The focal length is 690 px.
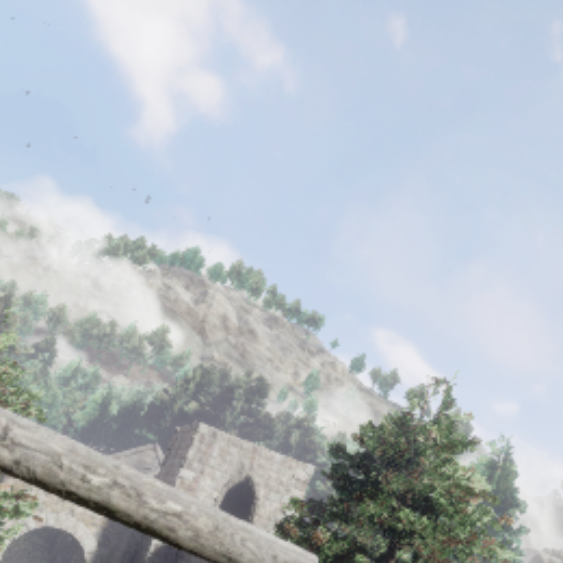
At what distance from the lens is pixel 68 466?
5.91 metres

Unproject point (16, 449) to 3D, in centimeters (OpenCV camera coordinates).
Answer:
(-211, 140, 584)

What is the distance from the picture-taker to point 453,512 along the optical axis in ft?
42.7

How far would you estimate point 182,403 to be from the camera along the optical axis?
71.0m

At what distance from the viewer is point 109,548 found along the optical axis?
31.6m

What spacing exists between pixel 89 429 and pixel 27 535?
28287 millimetres

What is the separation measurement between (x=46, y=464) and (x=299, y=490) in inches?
1108

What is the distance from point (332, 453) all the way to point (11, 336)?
1055 cm

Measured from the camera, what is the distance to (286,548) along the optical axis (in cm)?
629

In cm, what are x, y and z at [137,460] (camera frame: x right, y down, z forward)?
(-1078, 1418, 5459)

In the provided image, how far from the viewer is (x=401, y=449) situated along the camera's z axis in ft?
44.7

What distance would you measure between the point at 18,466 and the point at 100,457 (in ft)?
2.08

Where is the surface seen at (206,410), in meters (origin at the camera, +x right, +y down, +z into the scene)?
(-6.88, 13.06, 68.56)

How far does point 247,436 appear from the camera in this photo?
67450 mm

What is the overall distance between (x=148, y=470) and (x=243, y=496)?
9.15 meters

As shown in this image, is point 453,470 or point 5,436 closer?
point 5,436

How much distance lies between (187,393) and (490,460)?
3641cm

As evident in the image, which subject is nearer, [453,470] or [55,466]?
[55,466]

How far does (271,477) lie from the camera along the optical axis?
32211 millimetres

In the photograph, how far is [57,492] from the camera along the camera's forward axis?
592cm
